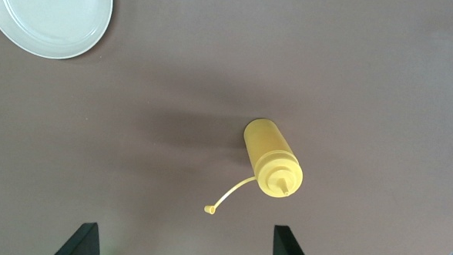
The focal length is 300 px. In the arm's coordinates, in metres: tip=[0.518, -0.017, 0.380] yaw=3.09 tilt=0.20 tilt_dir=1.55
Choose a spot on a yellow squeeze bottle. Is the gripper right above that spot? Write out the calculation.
Yellow squeeze bottle: pixel (277, 170)
Where the gripper would land: (198, 90)
Error right in the image ≈ 0.105 m
Error up in the image ≈ -0.074 m
Image right, in the arm's axes = (cos(yaw), sin(yaw)) = (cos(3.09), sin(3.09)) = (-0.999, 0.052)
Image up, in the arm's axes = (-sin(yaw), cos(yaw)) = (-0.052, -0.999)
Move = error right × image right + error up × image up = 0.105 × (-0.999, 0.052) + (-0.074) × (-0.052, -0.999) = (-0.101, 0.079) m
New position = tip + move = (0.518, -0.017) + (-0.101, 0.079) = (0.417, 0.062) m
Length of the move = √((-0.101)² + 0.079²) = 0.128 m
Lined up (within 0.02 m)? 0.128 ≥ 0.02, so no
